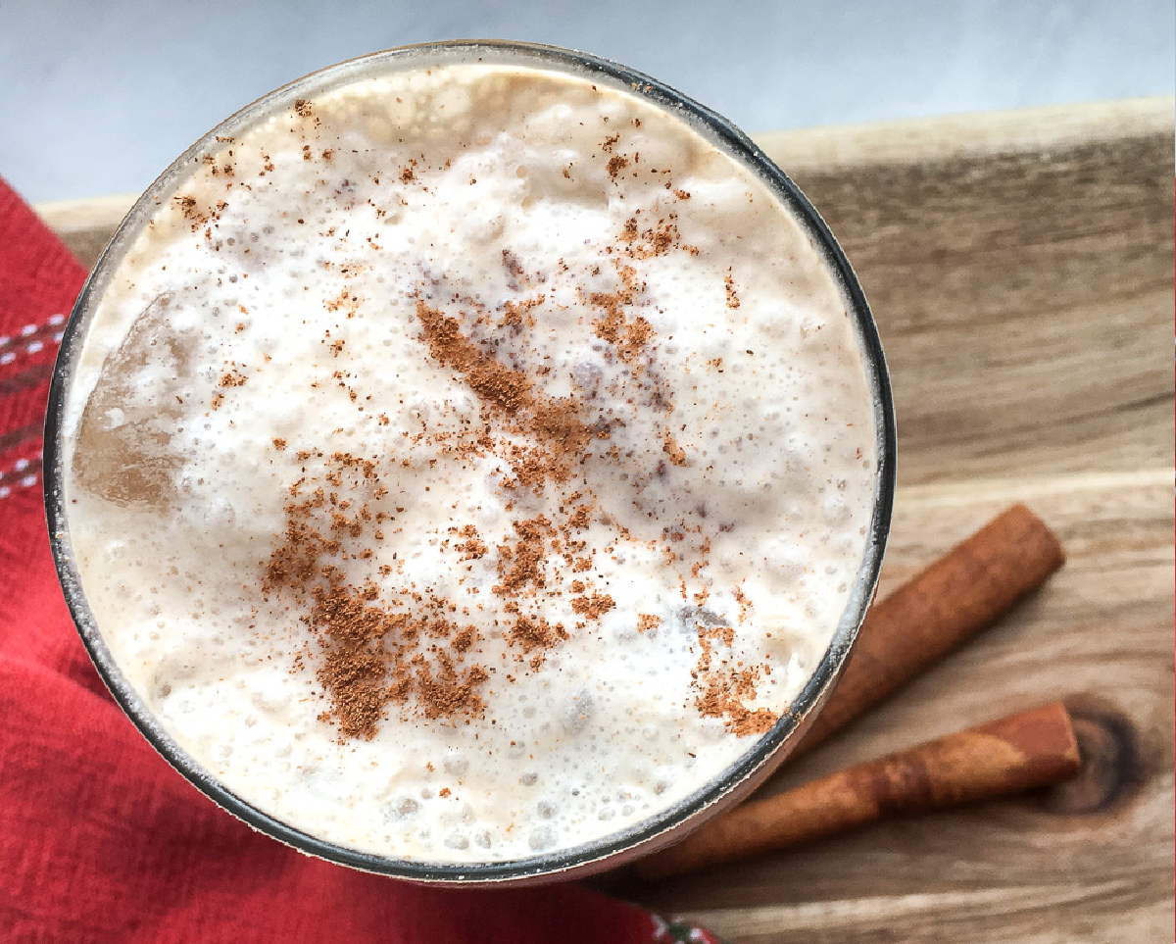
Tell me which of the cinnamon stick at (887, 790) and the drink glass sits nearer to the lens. The nearer one is the drink glass.
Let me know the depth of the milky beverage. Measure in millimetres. It's about 184 mm away.
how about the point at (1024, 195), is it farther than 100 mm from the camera Yes
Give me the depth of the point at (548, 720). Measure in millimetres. It's roughly 178 mm from the lens.
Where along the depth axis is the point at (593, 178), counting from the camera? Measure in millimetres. It's about 187 mm away.
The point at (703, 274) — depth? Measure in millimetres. It's roughly 184 mm from the lens.
